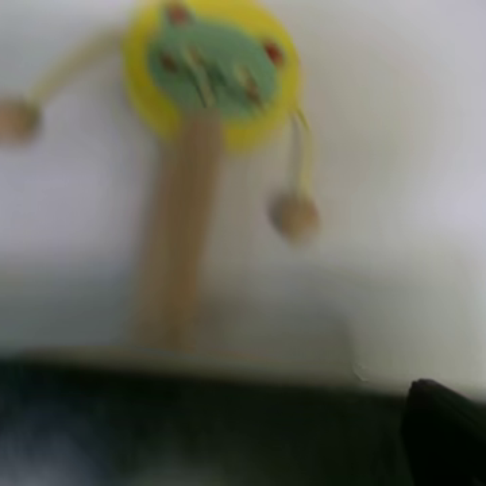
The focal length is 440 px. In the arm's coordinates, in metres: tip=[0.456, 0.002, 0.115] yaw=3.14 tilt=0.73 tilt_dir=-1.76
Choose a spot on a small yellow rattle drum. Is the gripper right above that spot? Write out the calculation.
Small yellow rattle drum: at (212, 66)
Spot straight below the gripper: (181, 375)
Error right in the picture ≈ 0.004 m
Error up in the picture ≈ 0.088 m
Picture right, in the arm's axes = (cos(yaw), sin(yaw)) = (cos(3.14), sin(3.14)) = (-1.000, 0.002)
Picture up, in the arm's axes = (-sin(yaw), cos(yaw)) = (-0.002, -1.000)
Move = error right · picture right + error up · picture up = 0.004 · (-1.000, 0.002) + 0.088 · (-0.002, -1.000) = (-0.004, -0.088) m
New position = tip + move = (0.456, 0.002) + (-0.004, -0.088) = (0.452, -0.086) m
Length of the move = √((-0.004)² + (-0.088)²) = 0.088 m
Lined up (within 0.02 m)? 0.088 ≥ 0.02, so no
